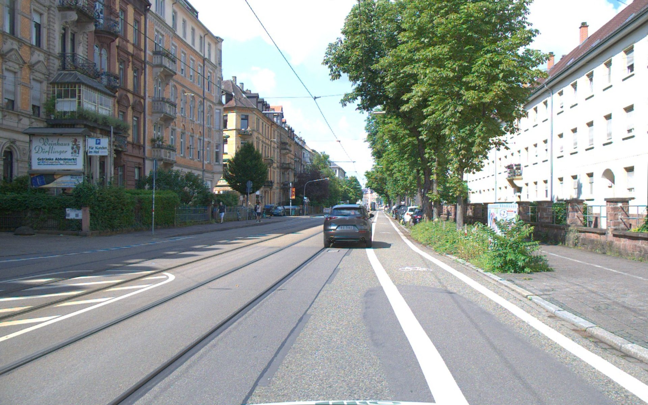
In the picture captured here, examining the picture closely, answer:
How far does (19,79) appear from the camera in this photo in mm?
29028

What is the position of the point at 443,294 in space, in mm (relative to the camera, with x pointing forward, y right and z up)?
(9455, 1977, -1580)

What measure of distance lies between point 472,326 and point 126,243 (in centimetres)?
1888

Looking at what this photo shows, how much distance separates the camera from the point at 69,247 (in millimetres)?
19901

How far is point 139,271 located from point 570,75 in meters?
33.4

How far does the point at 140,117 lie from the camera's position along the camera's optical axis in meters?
43.7

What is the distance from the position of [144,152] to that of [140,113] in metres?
2.98

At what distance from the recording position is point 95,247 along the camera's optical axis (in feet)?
66.6

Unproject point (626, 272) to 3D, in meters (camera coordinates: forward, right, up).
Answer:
(12.01, 6.55, -1.54)

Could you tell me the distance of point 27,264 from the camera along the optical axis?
1407 centimetres

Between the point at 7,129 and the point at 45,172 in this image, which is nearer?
the point at 45,172

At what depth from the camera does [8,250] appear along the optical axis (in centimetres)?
1818

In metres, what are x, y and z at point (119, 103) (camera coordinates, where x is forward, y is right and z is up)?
(39.96, -15.35, 6.66)

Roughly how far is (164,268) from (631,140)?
2501cm

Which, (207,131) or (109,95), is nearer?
(109,95)

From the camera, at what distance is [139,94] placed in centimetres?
4375

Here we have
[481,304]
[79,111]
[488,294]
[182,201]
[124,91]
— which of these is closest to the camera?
[481,304]

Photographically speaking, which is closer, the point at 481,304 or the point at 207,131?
the point at 481,304

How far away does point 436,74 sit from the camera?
1852cm

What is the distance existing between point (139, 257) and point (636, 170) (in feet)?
79.7

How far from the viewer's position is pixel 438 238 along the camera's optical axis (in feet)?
66.3

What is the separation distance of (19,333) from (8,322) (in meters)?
0.91

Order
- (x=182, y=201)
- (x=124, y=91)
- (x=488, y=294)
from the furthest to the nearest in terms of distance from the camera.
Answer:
(x=124, y=91), (x=182, y=201), (x=488, y=294)
